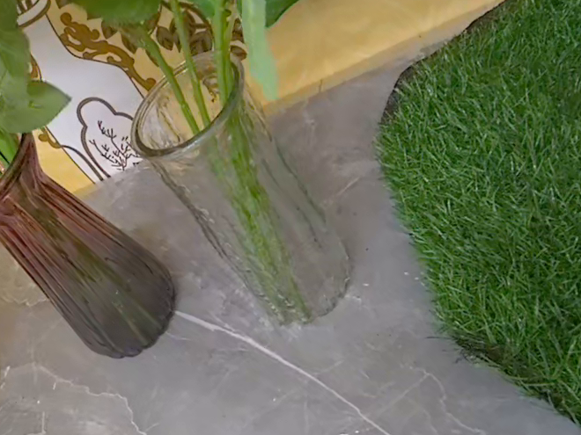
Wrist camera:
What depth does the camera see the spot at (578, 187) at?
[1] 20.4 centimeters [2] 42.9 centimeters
[2] 42.9 centimeters
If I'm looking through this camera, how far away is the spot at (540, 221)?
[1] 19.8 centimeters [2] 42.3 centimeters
[2] 42.3 centimeters
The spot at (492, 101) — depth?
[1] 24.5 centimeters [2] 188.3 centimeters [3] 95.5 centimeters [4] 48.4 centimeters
[4] 48.4 centimeters
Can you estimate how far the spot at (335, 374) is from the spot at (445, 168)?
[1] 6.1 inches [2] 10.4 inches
[1] 6.1 inches
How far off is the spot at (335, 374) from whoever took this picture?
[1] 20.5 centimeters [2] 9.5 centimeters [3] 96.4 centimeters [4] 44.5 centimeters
[4] 44.5 centimeters
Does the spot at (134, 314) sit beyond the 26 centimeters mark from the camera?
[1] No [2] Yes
[2] Yes
